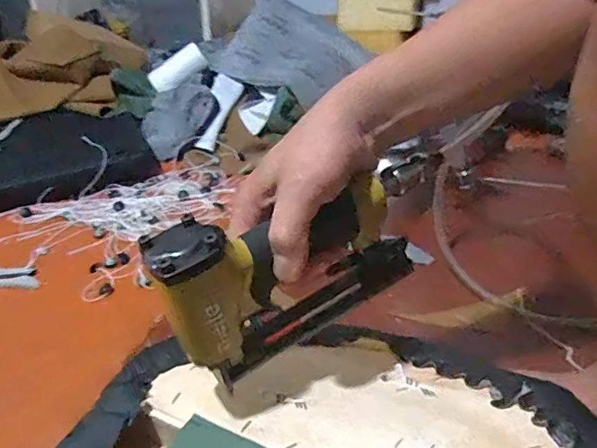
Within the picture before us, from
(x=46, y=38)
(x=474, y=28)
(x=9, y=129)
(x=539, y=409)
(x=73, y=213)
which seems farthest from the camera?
(x=46, y=38)

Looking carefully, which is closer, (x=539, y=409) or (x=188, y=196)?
(x=539, y=409)

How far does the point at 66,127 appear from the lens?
0.98 m

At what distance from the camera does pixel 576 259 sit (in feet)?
2.35

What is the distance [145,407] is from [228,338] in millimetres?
116

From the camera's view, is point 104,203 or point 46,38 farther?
point 46,38

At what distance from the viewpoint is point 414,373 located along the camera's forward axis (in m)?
0.46

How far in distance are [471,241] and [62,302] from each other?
21.71 inches

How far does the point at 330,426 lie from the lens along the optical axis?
0.39 metres

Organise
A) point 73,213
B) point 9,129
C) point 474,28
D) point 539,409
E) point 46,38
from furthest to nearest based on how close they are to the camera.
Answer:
point 46,38 → point 9,129 → point 73,213 → point 539,409 → point 474,28

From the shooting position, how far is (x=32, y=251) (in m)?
0.73

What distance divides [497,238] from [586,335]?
17.0 cm

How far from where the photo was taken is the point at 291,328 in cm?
40.1

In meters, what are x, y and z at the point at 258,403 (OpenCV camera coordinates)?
(-0.033, 0.135, 0.405)

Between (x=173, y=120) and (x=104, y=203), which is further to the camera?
(x=173, y=120)

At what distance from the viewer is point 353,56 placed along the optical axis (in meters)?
1.11

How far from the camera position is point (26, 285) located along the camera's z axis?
675 millimetres

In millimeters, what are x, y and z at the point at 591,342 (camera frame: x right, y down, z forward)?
(290, 121, 617)

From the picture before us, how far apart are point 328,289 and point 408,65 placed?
170 mm

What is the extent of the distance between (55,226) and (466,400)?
2.092 feet

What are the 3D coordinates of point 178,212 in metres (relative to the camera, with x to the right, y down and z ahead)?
(-0.197, -0.018, 0.838)

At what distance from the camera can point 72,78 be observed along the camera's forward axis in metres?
1.06

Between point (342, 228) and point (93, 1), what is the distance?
156.2 cm
